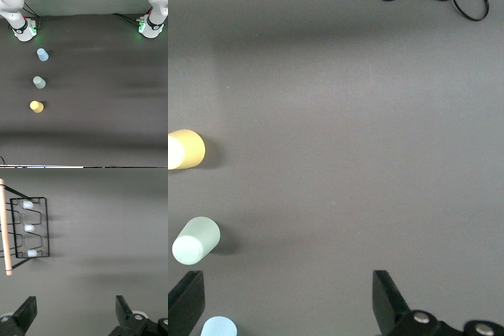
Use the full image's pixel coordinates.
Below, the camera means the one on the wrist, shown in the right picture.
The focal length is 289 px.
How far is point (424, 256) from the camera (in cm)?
61.9
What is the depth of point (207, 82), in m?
0.542
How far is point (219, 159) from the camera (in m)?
0.569
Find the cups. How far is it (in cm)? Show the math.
Location: (196, 239)
Edges: (183, 228), (207, 253)
Size in the image = √((207 - 183)² + (253 - 228)²) = 35 px
Actual size ≈ 6.6 cm
Depth = focal length × actual size / size in the image = 289 × 6.6 / 35 = 54.5 cm
